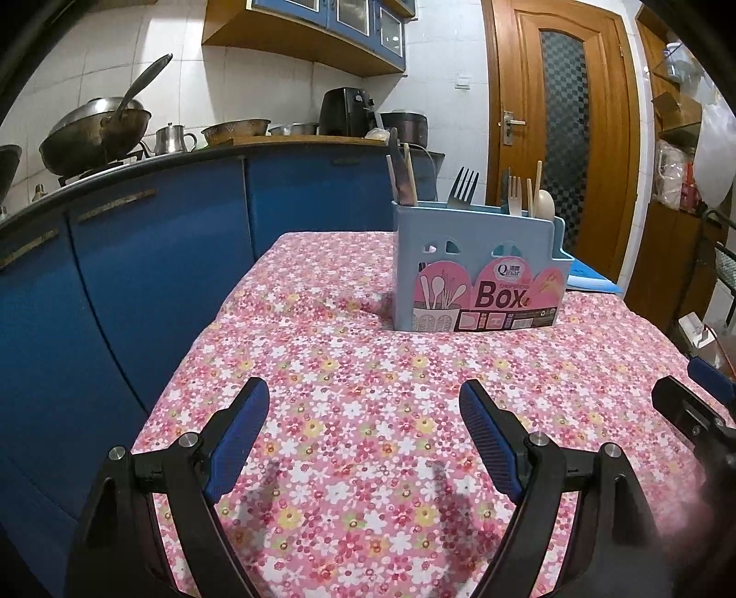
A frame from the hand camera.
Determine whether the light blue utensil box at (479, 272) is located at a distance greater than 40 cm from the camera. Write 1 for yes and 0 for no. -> 0
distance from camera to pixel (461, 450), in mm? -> 146 mm
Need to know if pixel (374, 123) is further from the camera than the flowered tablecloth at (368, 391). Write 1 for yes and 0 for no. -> 1
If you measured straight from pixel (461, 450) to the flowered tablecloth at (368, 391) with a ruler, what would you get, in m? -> 0.075 m
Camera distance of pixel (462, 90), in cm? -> 114.9 cm
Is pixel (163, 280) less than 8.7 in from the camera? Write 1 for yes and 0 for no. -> 0
